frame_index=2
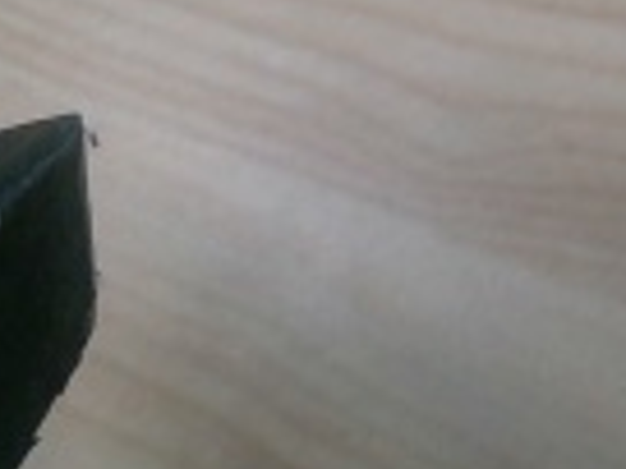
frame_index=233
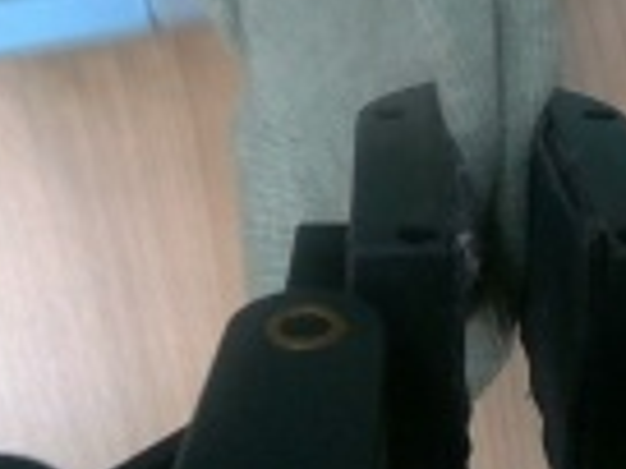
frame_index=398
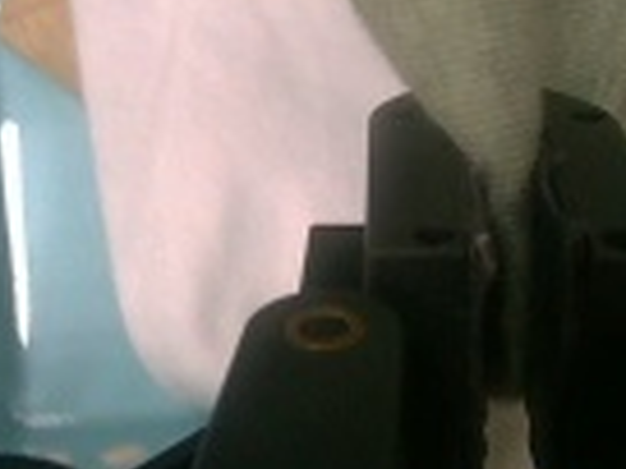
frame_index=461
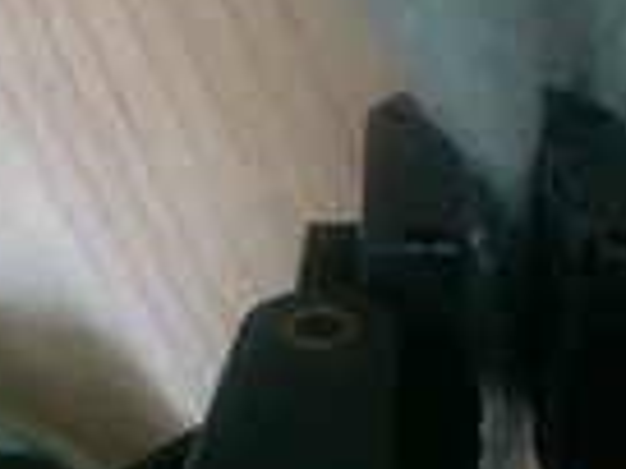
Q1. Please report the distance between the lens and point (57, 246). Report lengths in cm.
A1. 14.1 cm

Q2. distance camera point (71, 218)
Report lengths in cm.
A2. 14.1 cm

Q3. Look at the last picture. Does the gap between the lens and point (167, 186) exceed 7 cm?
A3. Yep

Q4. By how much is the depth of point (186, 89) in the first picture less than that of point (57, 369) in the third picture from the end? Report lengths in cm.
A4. 12.5 cm

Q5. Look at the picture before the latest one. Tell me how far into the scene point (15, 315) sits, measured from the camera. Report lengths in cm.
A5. 22.7 cm

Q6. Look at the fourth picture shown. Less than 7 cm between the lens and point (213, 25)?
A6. Nope

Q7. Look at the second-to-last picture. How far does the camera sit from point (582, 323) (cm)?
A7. 7.8 cm

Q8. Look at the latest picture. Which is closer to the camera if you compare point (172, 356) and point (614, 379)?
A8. Point (614, 379)

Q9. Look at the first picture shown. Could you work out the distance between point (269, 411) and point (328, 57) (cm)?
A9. 5.2 cm

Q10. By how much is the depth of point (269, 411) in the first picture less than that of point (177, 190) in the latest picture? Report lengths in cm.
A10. 2.1 cm

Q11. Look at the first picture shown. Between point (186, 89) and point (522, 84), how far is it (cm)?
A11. 4.8 cm

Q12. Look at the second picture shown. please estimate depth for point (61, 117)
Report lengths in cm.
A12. 26.8 cm

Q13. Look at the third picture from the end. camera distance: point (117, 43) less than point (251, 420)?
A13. Nope

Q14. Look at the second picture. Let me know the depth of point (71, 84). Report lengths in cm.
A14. 26.7 cm

